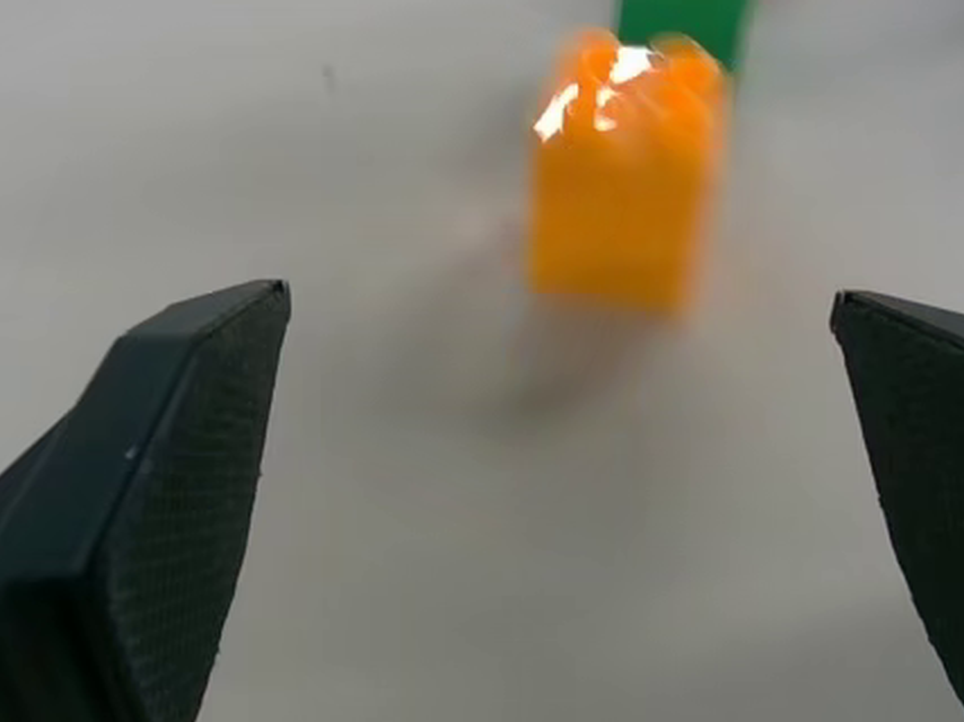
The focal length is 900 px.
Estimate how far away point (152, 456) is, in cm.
6.4
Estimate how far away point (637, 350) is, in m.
0.16
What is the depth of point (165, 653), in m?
0.07
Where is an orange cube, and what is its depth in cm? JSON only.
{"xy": [628, 131], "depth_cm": 16.2}
